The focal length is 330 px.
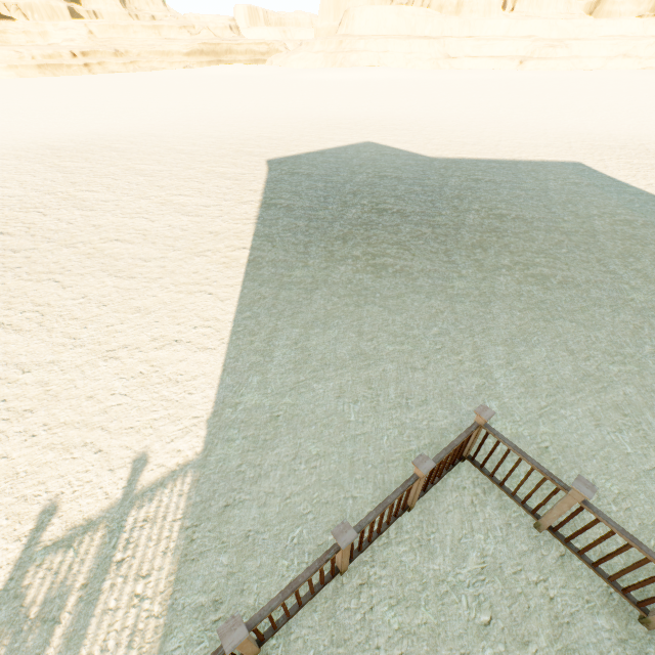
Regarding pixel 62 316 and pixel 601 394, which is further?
pixel 62 316

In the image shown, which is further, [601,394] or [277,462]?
[601,394]

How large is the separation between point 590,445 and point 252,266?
7196 mm

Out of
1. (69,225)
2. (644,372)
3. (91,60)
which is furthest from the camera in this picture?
(91,60)

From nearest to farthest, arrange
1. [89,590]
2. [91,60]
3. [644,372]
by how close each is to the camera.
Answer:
[89,590] < [644,372] < [91,60]

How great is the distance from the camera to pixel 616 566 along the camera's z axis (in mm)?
3398

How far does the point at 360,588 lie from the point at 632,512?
3283mm

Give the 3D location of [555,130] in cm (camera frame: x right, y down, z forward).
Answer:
(1442, -1247, 2073)

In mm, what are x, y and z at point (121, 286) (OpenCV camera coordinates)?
(-4669, -938, 7414)

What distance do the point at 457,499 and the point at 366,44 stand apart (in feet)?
266

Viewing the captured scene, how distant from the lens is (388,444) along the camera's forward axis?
4445 millimetres

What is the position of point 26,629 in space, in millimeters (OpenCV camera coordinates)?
(-2800, 2810, 3043)

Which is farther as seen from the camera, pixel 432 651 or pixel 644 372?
pixel 644 372

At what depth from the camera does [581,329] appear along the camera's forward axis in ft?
20.5

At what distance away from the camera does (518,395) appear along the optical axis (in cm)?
506

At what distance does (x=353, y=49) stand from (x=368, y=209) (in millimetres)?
70877

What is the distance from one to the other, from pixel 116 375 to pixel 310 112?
28.4m

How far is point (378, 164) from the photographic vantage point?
15.0 metres

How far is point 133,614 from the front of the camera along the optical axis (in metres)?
3.12

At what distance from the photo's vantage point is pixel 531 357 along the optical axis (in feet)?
18.6

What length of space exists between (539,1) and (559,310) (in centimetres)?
11725

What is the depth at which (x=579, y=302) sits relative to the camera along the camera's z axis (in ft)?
22.6

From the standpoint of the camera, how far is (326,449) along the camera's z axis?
4391mm
